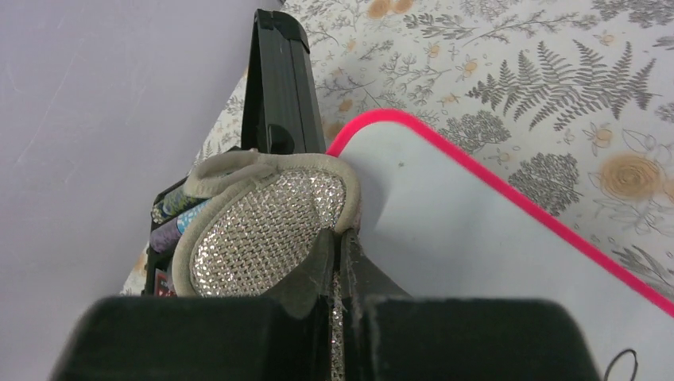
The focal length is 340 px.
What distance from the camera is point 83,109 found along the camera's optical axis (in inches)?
20.87

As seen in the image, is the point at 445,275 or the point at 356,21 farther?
the point at 356,21

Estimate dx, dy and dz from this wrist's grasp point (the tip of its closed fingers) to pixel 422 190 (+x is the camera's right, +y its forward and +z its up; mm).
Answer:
(37, 1, 20)

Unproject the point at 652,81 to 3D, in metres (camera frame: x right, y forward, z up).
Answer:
(0.267, 0.291, 0.097)

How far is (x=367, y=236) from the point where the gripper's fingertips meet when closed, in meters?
0.013

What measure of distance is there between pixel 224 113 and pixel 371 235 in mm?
562

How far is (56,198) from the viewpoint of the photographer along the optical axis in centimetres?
54.9

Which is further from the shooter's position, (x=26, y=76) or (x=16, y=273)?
(x=16, y=273)

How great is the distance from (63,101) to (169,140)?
166 mm

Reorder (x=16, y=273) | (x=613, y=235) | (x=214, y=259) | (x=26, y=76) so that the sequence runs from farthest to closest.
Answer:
1. (x=16, y=273)
2. (x=26, y=76)
3. (x=613, y=235)
4. (x=214, y=259)

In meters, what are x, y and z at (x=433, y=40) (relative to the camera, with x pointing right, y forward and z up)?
(0.117, 0.430, 0.194)

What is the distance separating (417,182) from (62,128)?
59.8 centimetres

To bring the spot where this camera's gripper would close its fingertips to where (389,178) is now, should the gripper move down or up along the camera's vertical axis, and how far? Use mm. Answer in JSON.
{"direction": "up", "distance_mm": 25}

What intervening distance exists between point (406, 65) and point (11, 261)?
2.204 ft

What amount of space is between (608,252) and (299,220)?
0.873ft

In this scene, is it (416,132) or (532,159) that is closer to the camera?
(416,132)

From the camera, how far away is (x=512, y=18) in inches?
14.98

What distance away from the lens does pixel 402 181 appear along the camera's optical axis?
15.0cm

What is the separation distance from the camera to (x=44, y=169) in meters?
0.525

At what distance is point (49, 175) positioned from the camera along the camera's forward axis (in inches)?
20.94

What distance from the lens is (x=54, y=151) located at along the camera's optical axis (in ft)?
1.723

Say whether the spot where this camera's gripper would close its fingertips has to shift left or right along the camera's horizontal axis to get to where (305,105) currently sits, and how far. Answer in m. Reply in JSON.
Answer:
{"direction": "left", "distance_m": 0.027}

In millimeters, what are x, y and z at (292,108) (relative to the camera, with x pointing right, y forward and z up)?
(-37, 266, 67)

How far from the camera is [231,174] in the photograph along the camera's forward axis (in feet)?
0.470

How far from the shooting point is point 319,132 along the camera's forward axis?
0.883 feet

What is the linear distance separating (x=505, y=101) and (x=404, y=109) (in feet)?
0.375

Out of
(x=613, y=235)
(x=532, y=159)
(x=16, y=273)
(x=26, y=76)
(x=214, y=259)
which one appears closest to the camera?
(x=214, y=259)
